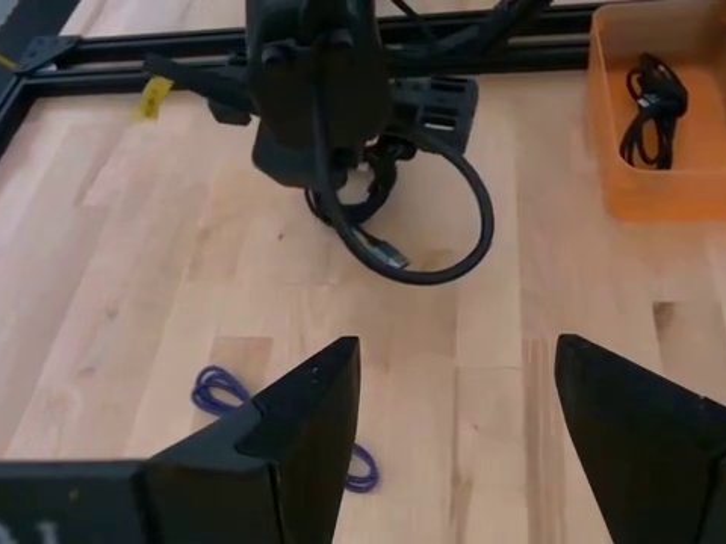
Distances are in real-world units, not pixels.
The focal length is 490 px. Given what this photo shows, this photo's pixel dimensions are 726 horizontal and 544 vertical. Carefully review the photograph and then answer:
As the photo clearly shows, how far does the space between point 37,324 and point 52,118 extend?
26.4cm

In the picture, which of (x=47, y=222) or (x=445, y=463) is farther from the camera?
(x=47, y=222)

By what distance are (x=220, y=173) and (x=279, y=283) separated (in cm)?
14.4

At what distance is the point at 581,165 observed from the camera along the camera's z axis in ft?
1.307

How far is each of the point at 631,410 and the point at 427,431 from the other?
0.857 ft

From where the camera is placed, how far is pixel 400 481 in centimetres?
30.6

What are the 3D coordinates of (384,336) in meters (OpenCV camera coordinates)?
(0.017, 0.047, 0.360)

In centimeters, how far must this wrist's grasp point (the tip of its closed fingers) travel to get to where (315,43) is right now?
14.8

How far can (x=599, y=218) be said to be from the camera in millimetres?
370

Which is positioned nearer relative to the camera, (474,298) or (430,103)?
(430,103)

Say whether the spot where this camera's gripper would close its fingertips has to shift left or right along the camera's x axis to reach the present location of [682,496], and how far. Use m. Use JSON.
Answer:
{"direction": "right", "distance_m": 0.021}

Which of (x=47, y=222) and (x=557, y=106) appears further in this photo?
(x=47, y=222)

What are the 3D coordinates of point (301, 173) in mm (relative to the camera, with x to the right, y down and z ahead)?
(-34, -56, 285)

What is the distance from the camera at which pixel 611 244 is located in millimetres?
357

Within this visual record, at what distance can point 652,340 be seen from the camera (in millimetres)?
315

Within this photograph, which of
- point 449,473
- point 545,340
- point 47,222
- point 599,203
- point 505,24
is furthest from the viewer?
point 47,222

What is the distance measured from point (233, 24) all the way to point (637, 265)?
19.63 inches

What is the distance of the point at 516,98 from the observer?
0.450 meters

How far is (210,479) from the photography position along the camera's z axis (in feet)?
0.152

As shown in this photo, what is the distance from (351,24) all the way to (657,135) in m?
0.309

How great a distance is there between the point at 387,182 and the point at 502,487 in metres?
0.247

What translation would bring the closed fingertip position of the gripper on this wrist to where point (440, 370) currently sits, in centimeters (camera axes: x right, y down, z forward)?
(3.4, 4.9, 23.0)

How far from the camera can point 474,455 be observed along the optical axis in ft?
0.998

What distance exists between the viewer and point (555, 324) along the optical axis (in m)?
0.336

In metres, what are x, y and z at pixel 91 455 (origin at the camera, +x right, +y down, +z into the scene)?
(-0.190, 0.130, 0.362)

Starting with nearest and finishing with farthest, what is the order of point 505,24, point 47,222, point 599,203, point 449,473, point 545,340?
1. point 449,473
2. point 545,340
3. point 599,203
4. point 505,24
5. point 47,222

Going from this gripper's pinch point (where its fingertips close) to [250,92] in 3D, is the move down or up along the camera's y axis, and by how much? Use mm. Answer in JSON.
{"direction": "up", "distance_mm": 97}
